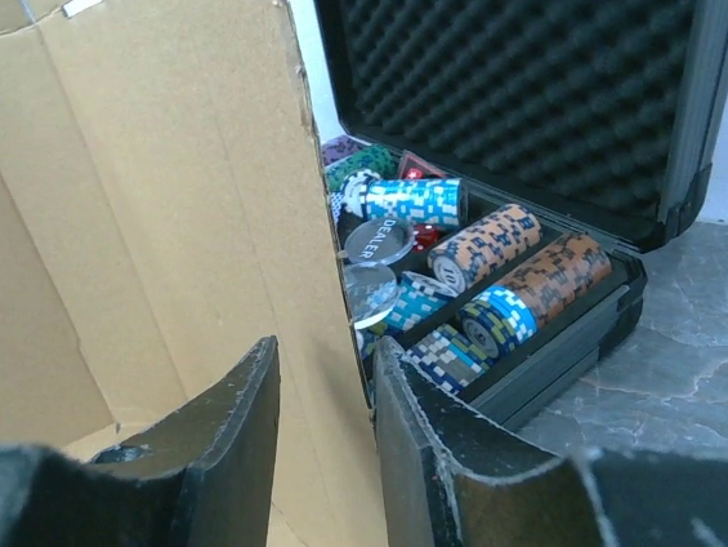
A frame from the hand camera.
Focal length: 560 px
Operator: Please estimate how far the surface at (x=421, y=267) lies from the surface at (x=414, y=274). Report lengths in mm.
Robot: 14 mm
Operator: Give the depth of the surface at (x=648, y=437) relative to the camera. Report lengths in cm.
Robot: 30.9 cm
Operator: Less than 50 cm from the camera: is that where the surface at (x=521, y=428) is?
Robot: yep
